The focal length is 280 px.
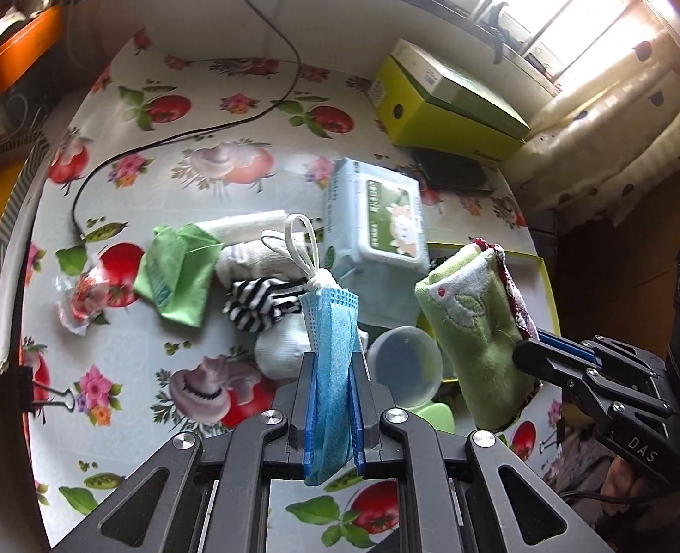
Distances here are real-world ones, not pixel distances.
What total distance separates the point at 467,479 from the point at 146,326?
0.868 ft

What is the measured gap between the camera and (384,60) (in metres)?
0.414

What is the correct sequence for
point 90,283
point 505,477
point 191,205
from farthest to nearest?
point 191,205 → point 90,283 → point 505,477

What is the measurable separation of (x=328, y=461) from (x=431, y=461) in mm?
56

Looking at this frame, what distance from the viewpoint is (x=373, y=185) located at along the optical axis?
10.68 inches

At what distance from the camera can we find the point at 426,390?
0.224 meters

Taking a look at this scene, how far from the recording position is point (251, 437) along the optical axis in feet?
0.222

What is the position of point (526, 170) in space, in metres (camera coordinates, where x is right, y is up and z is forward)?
(0.402, 0.231, 0.484)

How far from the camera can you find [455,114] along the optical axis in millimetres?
353

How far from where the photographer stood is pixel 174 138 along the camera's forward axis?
0.283 metres

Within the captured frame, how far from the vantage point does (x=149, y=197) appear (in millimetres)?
254

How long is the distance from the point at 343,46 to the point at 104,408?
61.0 centimetres

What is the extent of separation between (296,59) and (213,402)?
0.536m

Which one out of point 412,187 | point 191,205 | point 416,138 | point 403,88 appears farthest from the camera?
point 416,138

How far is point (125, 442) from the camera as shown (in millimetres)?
169

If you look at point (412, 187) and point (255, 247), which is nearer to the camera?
point (255, 247)

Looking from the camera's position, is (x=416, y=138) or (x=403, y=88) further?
(x=416, y=138)

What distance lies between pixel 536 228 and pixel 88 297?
1.007 metres

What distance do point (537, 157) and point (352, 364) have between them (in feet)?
1.981

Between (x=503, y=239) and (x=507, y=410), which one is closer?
(x=507, y=410)

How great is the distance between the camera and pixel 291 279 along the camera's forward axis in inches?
9.41

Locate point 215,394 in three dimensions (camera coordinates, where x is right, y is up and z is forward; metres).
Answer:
(-0.109, -0.103, 0.217)

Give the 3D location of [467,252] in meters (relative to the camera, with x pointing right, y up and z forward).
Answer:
(0.068, 0.013, 0.140)
